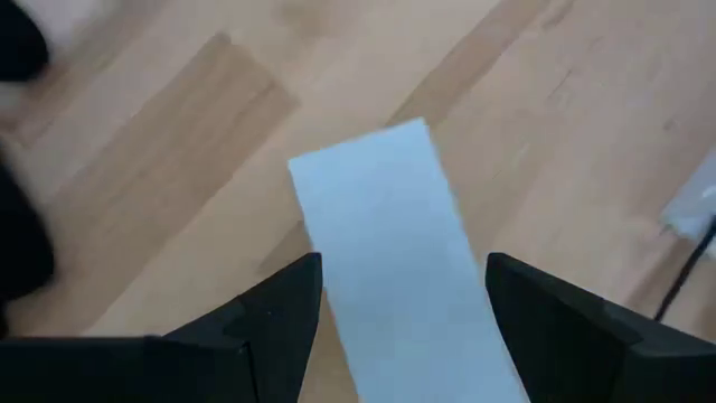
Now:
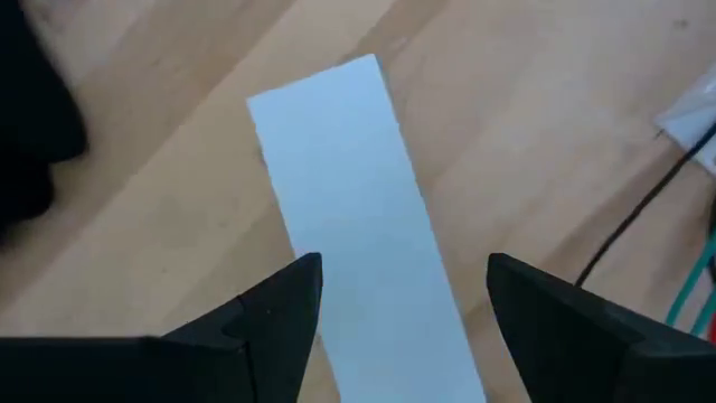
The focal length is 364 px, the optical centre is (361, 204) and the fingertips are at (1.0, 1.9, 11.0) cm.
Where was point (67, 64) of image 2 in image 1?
[35, 183]
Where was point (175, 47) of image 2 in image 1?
[166, 155]
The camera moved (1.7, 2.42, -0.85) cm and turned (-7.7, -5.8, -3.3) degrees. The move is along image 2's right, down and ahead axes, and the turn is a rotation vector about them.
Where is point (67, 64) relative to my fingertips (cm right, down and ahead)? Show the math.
Match in image 1: (35, 183)
Lens distortion: small
With the camera's turn undone = (35, 183) rotated by (7.7, 5.8, 3.3) degrees = (94, 120)
Shift in y = 120 − 64 = 56 px
Pixels from centre = 120 − 204 = -84 px
Depth = (focal length × move down − pixels from centre × move ahead) ÷ shift = (364 × 2.42 − (-84) × (-0.85)) ÷ 56 = (880.88 − 71.4) ÷ 56 = 809.48 ÷ 56 = 14.5 cm
Right of the camera ≈ -11.9 cm
Down from the camera ≈ -5.7 cm
From the fingertips = (right, down, depth) − fingertips = (-11.9, -5.7, 14.5) − (1.0, 1.9, 11.0) = (-12.9, -7.6, 3.5) cm
Between the fingers? no
